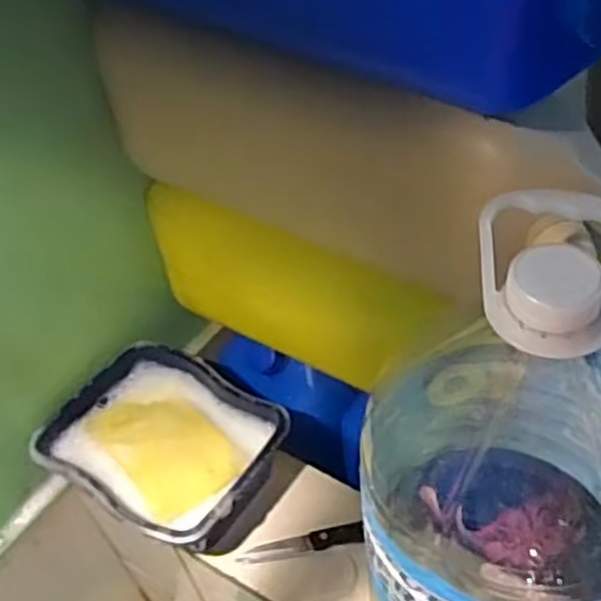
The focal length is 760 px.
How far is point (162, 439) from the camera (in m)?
0.697
